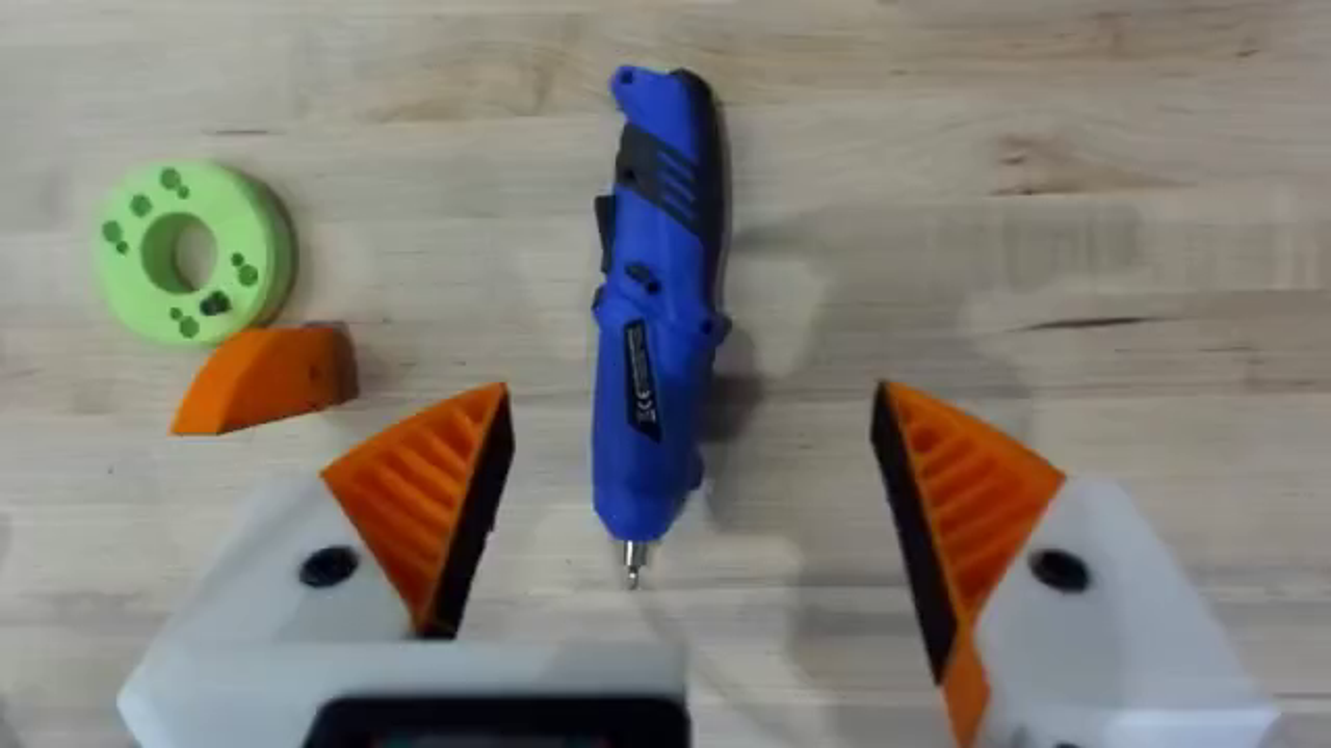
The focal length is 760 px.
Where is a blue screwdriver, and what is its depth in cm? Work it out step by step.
Location: (662, 221)
Edges: (661, 73), (661, 535)
Apparent size = 535 - 73 = 462 px
Actual size ≈ 19.5 cm
Distance from the camera = focal length · actual size / apparent size = 760 · 19.5 / 462 = 32.1 cm
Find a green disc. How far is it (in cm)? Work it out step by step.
Location: (177, 194)
Edges: (96, 253), (292, 253)
Apparent size = 292 - 96 = 196 px
Actual size ≈ 9.0 cm
Distance from the camera = focal length · actual size / apparent size = 760 · 9.0 / 196 = 34.9 cm
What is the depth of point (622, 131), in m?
0.327
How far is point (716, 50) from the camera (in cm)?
34.8
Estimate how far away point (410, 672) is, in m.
0.125
